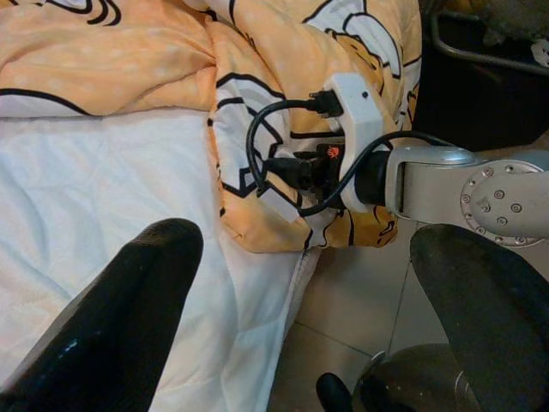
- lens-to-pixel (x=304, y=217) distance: 33.3 cm
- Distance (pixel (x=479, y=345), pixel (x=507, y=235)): 17.7 cm
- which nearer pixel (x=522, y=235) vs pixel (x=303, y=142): pixel (x=522, y=235)
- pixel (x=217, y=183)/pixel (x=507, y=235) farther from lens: pixel (x=217, y=183)
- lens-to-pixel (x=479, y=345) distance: 7.4 cm
